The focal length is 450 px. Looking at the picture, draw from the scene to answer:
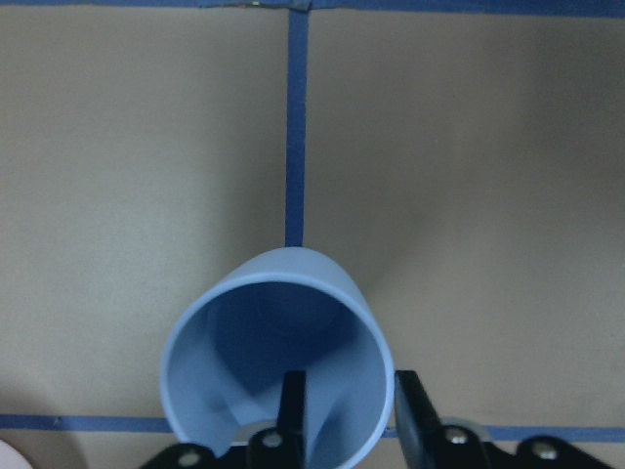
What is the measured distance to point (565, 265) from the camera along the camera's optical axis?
9.76 inches

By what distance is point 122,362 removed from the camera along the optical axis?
26.1 centimetres

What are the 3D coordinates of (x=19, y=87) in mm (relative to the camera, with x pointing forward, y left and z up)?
(235, 154, 78)

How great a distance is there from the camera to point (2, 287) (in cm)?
25.4

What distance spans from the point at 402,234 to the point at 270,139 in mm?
88

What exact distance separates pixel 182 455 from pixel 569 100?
0.784 feet

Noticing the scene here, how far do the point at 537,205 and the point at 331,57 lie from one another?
0.440 ft

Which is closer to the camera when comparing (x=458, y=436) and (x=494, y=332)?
(x=458, y=436)

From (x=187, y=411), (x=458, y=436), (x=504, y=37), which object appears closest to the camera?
(x=458, y=436)

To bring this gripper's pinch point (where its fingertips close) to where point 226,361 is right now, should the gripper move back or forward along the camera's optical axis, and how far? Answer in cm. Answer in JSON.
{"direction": "forward", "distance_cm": 3.6}

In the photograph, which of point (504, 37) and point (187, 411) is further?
point (504, 37)

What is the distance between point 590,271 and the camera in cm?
24.8

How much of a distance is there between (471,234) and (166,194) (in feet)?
0.55

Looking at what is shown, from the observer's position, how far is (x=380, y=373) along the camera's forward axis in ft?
0.54

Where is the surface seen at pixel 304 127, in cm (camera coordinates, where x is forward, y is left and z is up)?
(23.7, 0.6, 5.7)

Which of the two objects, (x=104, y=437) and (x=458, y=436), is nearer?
(x=458, y=436)

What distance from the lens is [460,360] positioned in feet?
0.85

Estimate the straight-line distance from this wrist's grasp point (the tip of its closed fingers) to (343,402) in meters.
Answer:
0.03

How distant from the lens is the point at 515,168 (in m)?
0.24

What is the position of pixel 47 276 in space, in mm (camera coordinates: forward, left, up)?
(253, 150, -22)

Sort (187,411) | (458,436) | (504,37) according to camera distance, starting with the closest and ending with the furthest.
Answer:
1. (458,436)
2. (187,411)
3. (504,37)

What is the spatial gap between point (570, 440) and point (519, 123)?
0.614 ft

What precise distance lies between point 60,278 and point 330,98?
7.06 inches

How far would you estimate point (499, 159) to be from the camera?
0.24 m

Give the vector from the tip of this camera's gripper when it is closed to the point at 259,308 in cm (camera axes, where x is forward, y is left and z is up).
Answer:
(9.1, 4.3, 1.8)

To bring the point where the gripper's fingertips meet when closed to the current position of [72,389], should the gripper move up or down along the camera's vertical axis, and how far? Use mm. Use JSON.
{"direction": "down", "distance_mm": 32}

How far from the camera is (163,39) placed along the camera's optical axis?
0.23 metres
